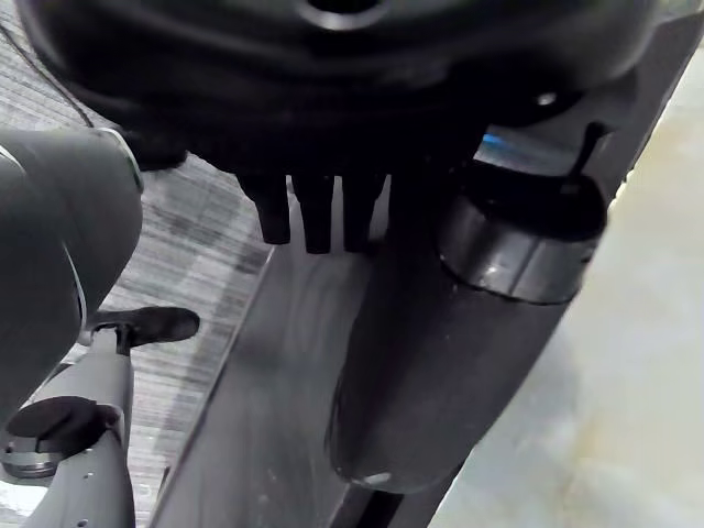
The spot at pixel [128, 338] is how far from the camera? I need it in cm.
59.3 cm
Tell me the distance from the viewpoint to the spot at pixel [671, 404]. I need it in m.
0.109 m
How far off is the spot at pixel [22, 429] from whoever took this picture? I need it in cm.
31.9 cm
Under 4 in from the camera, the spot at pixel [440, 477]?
Yes
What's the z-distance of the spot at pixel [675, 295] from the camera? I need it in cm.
11.6 cm
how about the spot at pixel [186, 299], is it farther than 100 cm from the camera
No
